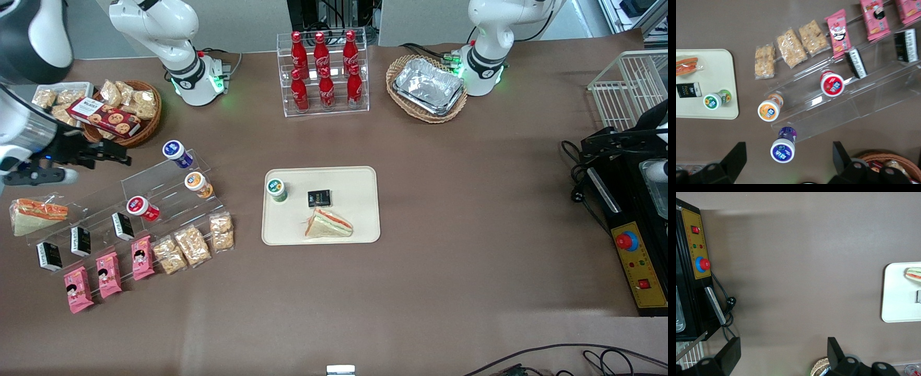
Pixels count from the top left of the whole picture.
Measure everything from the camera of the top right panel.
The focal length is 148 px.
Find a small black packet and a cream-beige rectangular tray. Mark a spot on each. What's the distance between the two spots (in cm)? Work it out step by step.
Small black packet: at (688, 90), depth ≈ 53.7 cm
Cream-beige rectangular tray: at (722, 69), depth ≈ 53.6 cm
Difference in the image plane ≈ 14.9 cm
Depth difference = 53.7 − 53.6 = 0.1 cm
Total distance = √(difference in the image plane² + depth difference²) = √(14.9² + 0.1²) = 14.9 cm
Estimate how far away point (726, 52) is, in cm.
51.7
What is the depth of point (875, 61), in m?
0.482
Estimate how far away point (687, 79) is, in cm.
55.9
